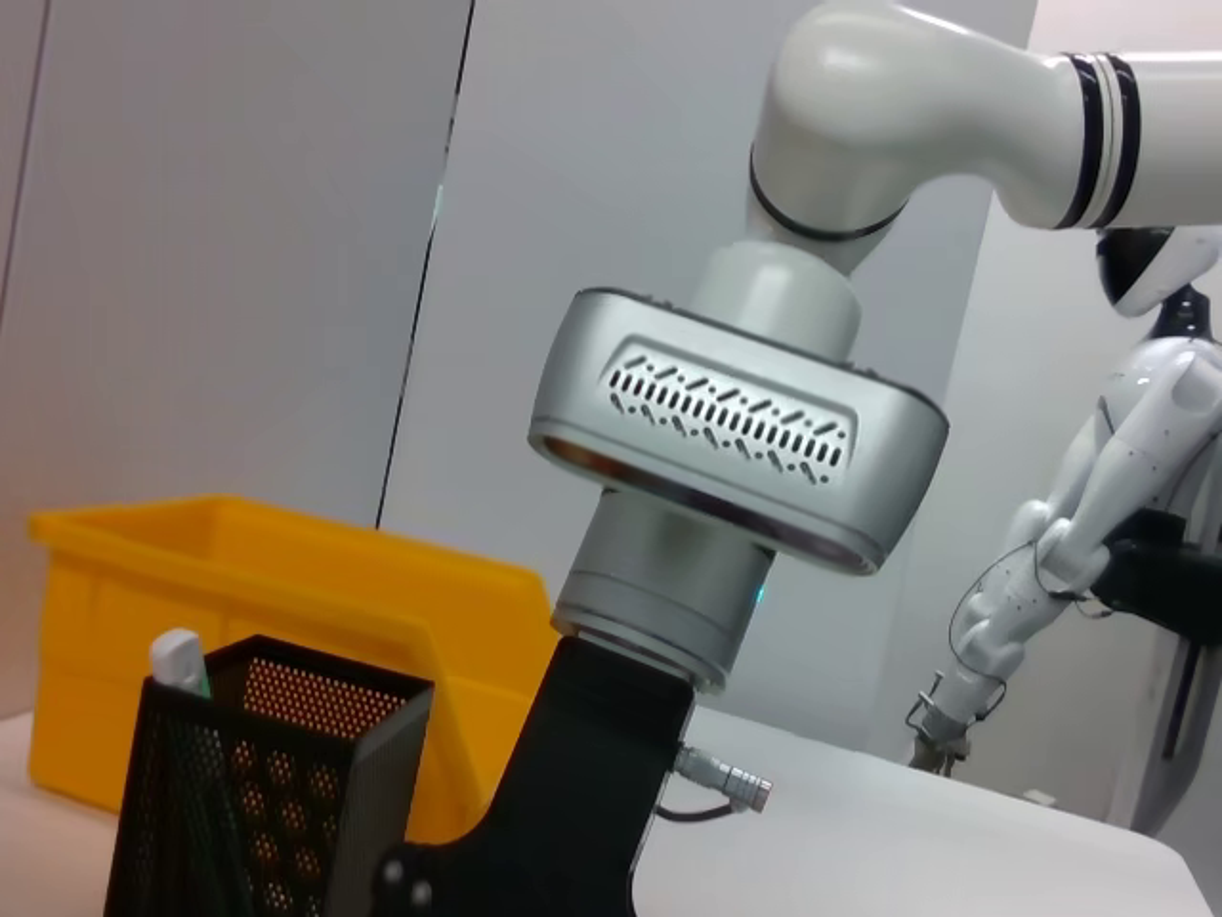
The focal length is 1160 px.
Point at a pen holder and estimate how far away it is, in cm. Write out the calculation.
Position in the image: (258, 791)
Opposite edges: (127, 766), (407, 816)
Apparent size = √((407 - 127)² + (816 - 766)²) = 284 px
Actual size ≈ 9.4 cm
Depth = focal length · actual size / apparent size = 1160 · 9.4 / 284 = 38.4 cm
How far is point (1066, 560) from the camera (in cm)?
182.8
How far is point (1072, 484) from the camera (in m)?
2.107
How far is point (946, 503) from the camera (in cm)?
253.1
